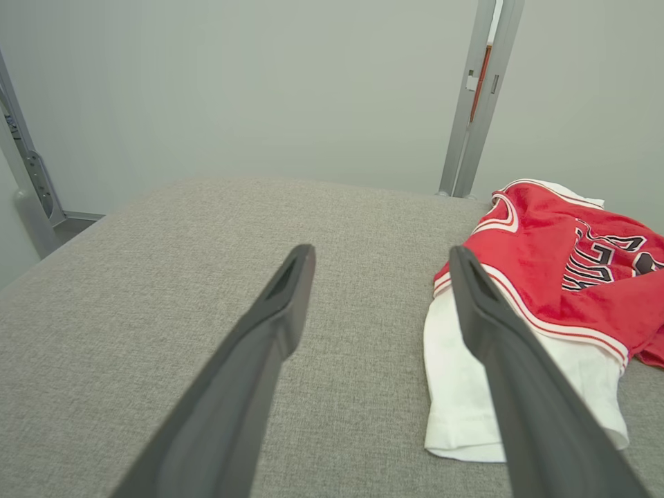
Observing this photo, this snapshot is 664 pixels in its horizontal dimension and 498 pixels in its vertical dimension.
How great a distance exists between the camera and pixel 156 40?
2.283 ft

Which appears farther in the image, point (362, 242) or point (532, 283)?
point (362, 242)

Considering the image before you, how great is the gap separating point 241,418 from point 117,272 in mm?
292

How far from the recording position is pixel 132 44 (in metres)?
0.709

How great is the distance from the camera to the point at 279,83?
2.309 ft

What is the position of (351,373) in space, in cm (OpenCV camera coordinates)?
(1.3, 8.0, 22.0)

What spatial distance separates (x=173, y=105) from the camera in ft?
2.517

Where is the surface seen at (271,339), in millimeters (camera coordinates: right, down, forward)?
(-13, 20, 78)

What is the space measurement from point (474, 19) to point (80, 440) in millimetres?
768

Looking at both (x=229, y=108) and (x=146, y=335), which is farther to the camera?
(x=229, y=108)

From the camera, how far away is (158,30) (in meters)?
0.685

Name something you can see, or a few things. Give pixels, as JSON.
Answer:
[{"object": "white sleeve", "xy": [481, 387]}]

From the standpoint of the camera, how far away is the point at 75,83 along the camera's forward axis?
77.2cm

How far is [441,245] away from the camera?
33.4 centimetres

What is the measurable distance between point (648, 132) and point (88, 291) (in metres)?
0.958

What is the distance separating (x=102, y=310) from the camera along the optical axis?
27.0cm

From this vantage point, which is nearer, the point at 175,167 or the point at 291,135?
the point at 291,135

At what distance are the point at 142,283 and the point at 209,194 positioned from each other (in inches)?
6.76
